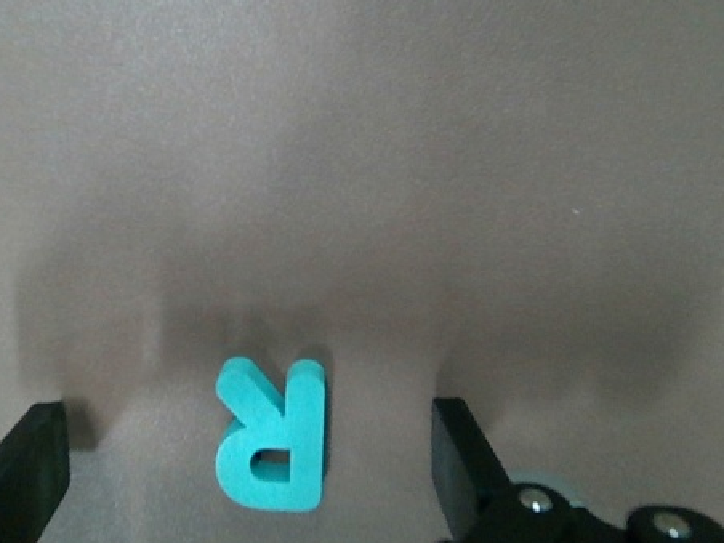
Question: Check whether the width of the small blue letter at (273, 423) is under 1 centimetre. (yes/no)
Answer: no

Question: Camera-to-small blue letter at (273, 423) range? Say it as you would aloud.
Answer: fourteen centimetres

